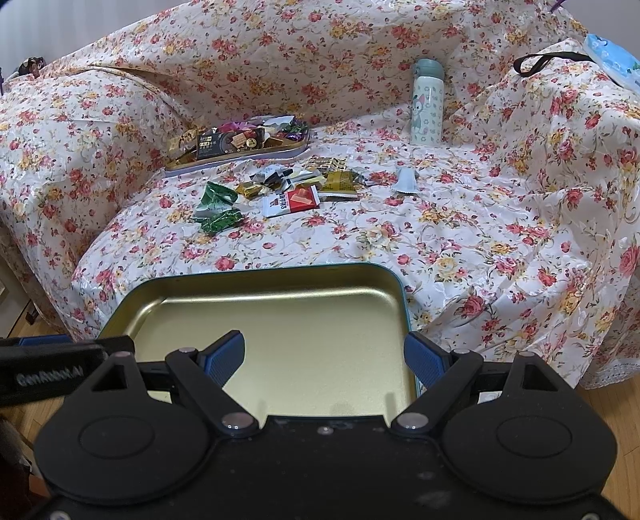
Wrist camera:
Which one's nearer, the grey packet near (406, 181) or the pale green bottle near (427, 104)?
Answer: the grey packet
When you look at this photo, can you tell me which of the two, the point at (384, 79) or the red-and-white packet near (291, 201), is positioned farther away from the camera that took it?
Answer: the point at (384, 79)
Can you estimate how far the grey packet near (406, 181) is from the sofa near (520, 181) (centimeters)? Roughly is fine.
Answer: 19cm
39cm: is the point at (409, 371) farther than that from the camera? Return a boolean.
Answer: false
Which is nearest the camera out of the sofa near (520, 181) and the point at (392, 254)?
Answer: the point at (392, 254)
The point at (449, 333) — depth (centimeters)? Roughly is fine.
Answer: 28cm
